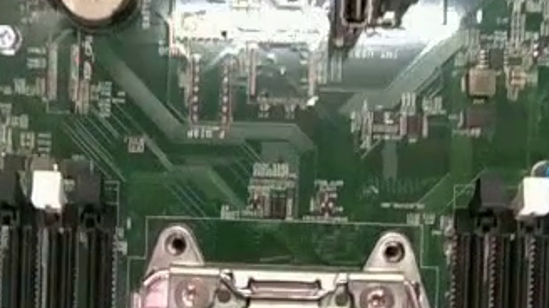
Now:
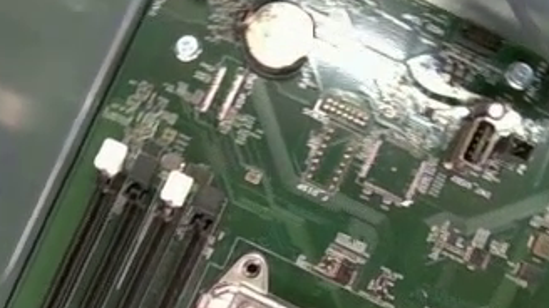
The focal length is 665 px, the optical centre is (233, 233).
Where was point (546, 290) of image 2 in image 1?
[503, 129]
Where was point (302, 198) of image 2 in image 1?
[197, 145]
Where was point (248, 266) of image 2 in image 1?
[172, 243]
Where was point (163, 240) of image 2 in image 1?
[65, 254]
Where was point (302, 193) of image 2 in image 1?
[195, 140]
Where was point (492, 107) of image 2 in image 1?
out of view
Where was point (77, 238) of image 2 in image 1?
out of view
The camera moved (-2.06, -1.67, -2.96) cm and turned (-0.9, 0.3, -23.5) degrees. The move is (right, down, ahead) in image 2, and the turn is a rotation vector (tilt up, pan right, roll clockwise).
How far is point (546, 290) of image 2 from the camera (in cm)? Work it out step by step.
Match in image 1: (503, 129)
Lens distortion: small
Without the rotation = (503, 129) rotated by (0.9, -0.3, 23.5) degrees = (521, 234)
Disparity in y = 234 - 290 = -56 px
Pixels from centre = 234 - 233 = 1 px
Depth = (focal length * move down - pixels from centre * move ahead) / disparity = (665 * (-1.67) - 1 * (-2.96)) / (-56) = (-1110.55 - (-2.96)) / (-56) = -1107.59 / (-56) = 19.8 cm
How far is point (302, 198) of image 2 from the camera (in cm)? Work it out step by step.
Match in image 1: (197, 145)
Lens distortion: small
Without the rotation = (197, 145) rotated by (0.9, -0.3, 23.5) degrees = (234, 127)
Disparity in y = 127 - 198 = -71 px
Pixels from centre = 127 - 233 = -106 px
Depth = (focal length * move down - pixels from centre * move ahead) / disparity = (665 * (-1.67) - (-106) * (-2.96)) / (-71) = (-1110.55 - 313.76) / (-71) = -1424.31 / (-71) = 20.1 cm
